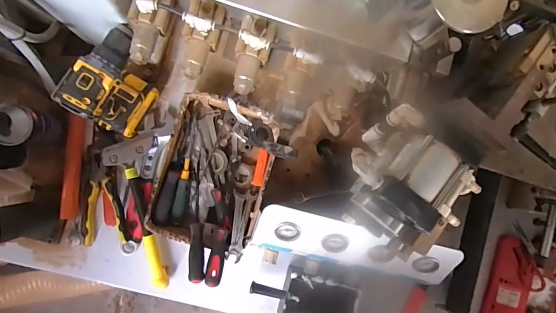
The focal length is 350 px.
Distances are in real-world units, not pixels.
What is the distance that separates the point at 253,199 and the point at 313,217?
0.555 feet

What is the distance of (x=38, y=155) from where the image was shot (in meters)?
0.645

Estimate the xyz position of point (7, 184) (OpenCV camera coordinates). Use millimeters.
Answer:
(-557, 57, 718)

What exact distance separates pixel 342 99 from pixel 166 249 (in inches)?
19.28

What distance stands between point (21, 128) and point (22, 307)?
36.58 inches

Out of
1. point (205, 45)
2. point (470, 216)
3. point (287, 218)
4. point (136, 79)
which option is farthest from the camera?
point (470, 216)

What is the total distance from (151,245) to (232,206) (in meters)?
0.178

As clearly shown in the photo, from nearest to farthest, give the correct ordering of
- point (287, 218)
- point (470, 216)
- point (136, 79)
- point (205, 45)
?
1. point (205, 45)
2. point (287, 218)
3. point (136, 79)
4. point (470, 216)

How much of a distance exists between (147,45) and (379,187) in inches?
13.95

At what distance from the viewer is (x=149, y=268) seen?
0.705 meters

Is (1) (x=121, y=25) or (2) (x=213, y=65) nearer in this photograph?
(1) (x=121, y=25)

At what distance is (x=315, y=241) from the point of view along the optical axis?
632 millimetres

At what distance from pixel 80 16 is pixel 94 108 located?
0.511 feet

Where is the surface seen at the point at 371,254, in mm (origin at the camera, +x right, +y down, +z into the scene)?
(171, 178, 639)

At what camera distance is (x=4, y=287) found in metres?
1.144

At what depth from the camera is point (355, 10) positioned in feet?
1.556

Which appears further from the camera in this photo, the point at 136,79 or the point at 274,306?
the point at 274,306

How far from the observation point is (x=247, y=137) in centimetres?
74.4

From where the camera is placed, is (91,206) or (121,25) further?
(91,206)

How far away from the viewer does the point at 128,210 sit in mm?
714

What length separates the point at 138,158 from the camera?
717 millimetres

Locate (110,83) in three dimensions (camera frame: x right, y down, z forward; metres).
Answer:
(-0.242, -0.105, 0.505)

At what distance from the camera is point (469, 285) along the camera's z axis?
29.52 inches
